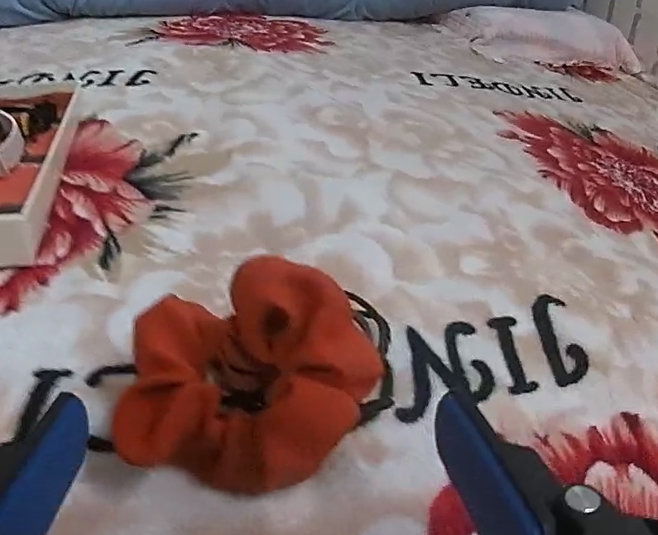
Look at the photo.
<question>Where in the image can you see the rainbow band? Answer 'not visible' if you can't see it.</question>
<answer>not visible</answer>
<question>Less than 160 mm from the camera: is that where the point at (198, 195) is?</question>
<answer>No</answer>
<question>Where along the depth axis is the orange scrunchie near (250, 382), counting from the camera? Roughly is fine. Answer 'not visible' if you can't see it.</question>
<answer>Approximately 178 mm</answer>
